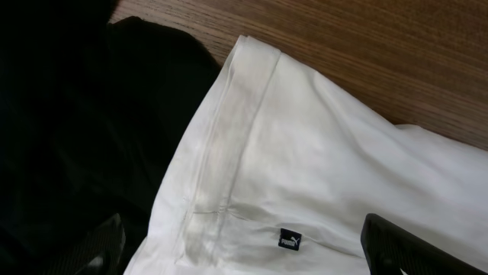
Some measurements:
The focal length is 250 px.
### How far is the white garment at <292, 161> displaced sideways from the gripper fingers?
0.037 m right.

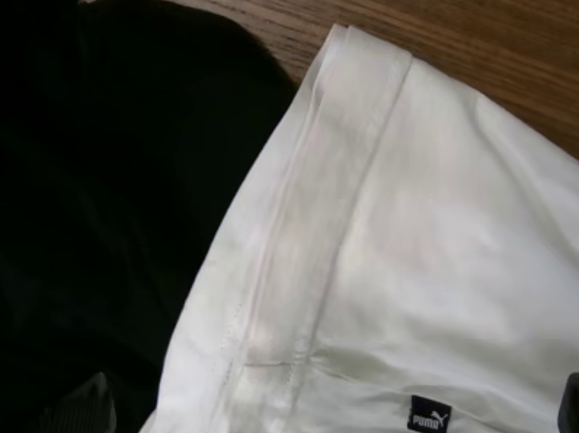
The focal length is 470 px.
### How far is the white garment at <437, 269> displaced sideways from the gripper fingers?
0.039 m right.

